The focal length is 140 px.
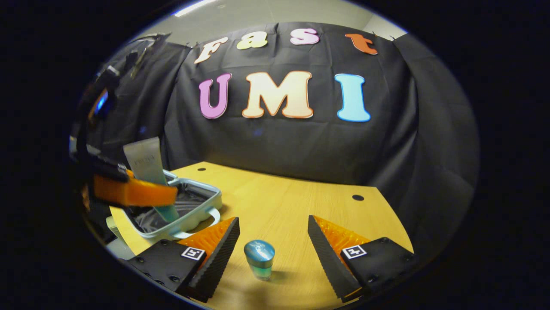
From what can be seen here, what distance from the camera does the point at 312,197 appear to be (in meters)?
0.54

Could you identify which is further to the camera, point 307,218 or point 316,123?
point 316,123

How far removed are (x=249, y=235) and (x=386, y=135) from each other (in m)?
0.80

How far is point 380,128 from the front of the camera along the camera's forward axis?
54.8 centimetres

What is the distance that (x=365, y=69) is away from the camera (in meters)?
0.49

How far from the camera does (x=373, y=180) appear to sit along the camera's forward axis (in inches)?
24.57

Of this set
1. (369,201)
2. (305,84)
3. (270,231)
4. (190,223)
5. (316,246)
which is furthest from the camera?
(305,84)

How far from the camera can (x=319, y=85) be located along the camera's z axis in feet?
1.96

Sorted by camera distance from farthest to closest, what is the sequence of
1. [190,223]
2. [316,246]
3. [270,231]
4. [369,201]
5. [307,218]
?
1. [369,201]
2. [307,218]
3. [270,231]
4. [190,223]
5. [316,246]

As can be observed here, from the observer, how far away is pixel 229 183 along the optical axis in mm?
624

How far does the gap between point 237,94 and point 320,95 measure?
1.512 ft

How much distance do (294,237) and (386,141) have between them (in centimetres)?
69.3

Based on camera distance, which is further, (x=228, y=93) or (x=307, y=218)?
(x=228, y=93)

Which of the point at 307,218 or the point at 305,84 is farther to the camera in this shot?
the point at 305,84

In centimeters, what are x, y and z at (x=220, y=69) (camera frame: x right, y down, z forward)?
(-36.7, -67.3, 68.7)

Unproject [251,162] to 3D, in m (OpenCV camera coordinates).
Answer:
(-0.137, 0.028, 0.782)

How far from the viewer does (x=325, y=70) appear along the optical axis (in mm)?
570

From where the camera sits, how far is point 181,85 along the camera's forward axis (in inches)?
30.05

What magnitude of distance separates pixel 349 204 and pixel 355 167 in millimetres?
252

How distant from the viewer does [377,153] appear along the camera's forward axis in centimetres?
58.4

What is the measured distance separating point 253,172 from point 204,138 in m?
0.41

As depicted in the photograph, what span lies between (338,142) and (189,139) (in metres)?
0.96

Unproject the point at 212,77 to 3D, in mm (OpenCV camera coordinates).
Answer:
(-426, -620, 708)
